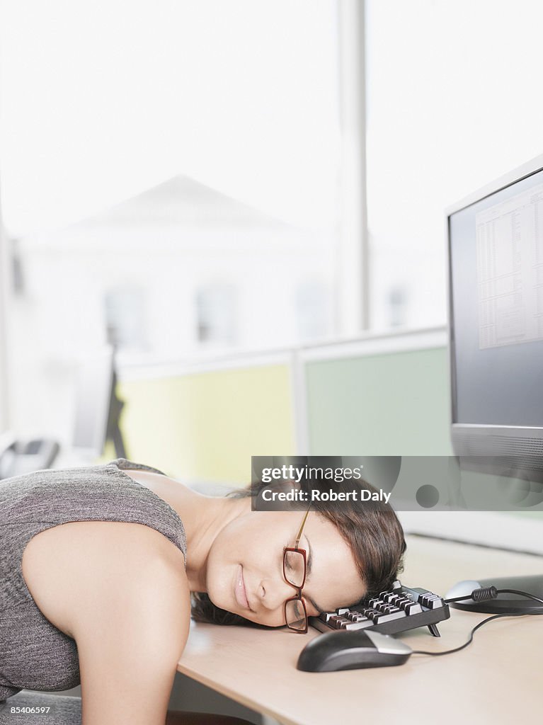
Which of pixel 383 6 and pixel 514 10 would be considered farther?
pixel 383 6

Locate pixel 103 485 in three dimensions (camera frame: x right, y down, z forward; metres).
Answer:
(-0.22, 0.16, 0.92)

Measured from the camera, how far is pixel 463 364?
3.91 ft

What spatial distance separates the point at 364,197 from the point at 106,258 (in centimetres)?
988

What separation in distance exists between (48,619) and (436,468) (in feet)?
2.95

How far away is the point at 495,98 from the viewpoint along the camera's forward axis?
2117 mm

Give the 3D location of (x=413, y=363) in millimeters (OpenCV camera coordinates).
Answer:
(326, 2, 1591)

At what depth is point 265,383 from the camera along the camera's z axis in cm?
207

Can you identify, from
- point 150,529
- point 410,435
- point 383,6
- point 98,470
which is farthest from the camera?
point 383,6

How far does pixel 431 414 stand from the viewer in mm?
1567

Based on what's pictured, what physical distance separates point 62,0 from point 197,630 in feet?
7.69

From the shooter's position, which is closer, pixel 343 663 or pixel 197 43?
pixel 343 663

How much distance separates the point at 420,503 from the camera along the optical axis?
129 cm

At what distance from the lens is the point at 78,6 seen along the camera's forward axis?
2494 mm

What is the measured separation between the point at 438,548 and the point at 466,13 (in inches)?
68.4

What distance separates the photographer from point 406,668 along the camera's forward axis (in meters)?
0.74

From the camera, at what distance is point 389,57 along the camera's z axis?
2570 millimetres

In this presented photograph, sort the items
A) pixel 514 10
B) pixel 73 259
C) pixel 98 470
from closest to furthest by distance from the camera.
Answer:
pixel 98 470 → pixel 514 10 → pixel 73 259

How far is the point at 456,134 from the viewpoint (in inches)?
90.4

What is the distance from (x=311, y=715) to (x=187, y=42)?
2.50 meters

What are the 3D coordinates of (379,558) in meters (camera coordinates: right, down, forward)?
(0.14, 0.26, 0.91)

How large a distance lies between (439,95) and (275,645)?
6.80 ft

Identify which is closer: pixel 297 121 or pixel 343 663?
pixel 343 663
